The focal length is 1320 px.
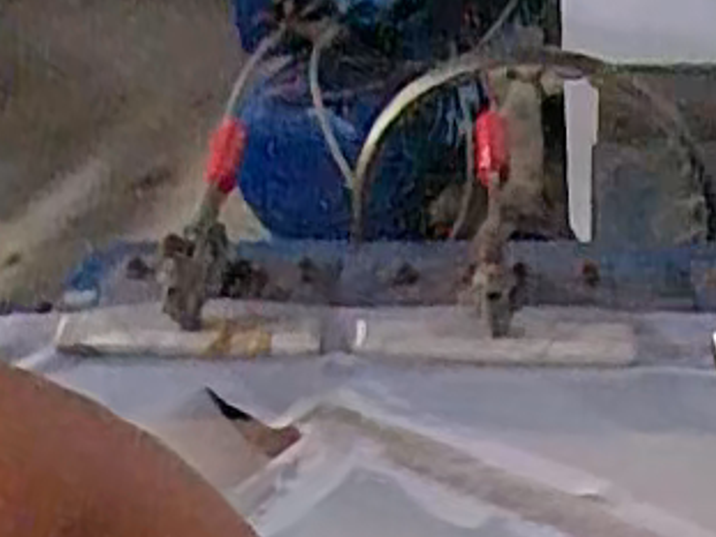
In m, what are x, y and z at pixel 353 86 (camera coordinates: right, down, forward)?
(-0.006, -0.257, 1.870)

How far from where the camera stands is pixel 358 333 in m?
0.701

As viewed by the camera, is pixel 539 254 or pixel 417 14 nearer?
pixel 539 254

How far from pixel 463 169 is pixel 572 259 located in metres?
0.182

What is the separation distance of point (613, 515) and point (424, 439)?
0.106 meters

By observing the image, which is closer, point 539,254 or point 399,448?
point 399,448

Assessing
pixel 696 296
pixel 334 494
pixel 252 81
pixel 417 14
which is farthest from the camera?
pixel 252 81

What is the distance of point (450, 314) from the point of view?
72.5 centimetres

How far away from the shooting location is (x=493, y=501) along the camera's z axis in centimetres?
59.3

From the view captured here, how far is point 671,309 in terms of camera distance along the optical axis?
689 millimetres

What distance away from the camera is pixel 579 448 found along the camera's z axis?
628 mm

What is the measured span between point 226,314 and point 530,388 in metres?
0.172

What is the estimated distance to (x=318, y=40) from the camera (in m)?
1.939

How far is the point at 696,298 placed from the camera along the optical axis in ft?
2.316

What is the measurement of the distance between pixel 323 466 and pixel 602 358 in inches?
6.07

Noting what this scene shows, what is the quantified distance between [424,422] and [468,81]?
0.290 m

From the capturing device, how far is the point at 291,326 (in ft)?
2.378

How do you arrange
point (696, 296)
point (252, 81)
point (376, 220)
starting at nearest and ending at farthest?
point (696, 296)
point (376, 220)
point (252, 81)

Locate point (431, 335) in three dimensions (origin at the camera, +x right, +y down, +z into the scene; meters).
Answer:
(0.040, 0.036, 0.716)

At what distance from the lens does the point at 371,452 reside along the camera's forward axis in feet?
2.091

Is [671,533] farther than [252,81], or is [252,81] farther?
[252,81]

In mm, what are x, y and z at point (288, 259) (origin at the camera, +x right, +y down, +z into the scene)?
(-42, -6, 826)

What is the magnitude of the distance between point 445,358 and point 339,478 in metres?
0.101
